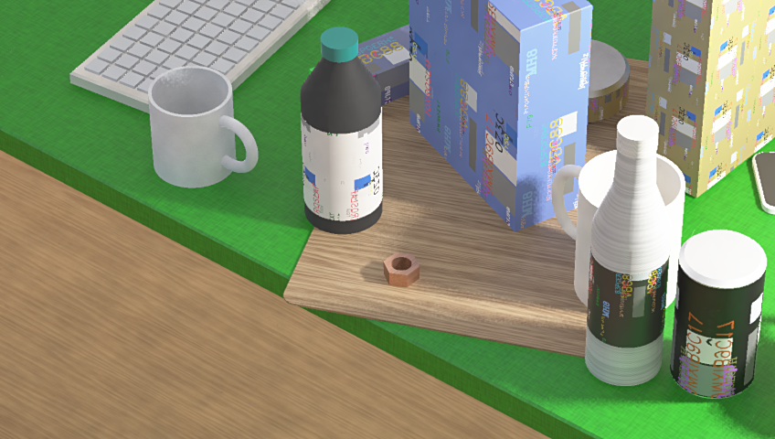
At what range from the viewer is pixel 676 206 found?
216.4cm

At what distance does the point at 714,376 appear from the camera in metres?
2.129

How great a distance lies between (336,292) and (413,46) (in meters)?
0.239

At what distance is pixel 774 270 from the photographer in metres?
2.265

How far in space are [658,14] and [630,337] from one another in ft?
0.943

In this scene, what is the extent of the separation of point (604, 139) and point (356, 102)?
0.273 meters

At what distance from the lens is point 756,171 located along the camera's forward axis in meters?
2.350

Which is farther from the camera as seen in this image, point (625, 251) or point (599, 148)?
point (599, 148)

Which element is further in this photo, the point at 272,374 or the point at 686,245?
the point at 272,374

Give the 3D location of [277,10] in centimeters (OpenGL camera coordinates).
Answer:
(-9.9, 18.9, -251.7)

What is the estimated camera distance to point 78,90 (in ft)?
8.060

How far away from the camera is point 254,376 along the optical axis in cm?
336.4

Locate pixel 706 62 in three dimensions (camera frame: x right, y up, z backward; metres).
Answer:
(0.257, 0.126, -2.241)

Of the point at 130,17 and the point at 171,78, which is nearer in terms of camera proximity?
the point at 171,78

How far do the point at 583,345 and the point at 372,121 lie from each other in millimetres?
248

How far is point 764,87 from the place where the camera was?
233.7 centimetres

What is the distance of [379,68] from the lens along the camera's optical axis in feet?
7.916
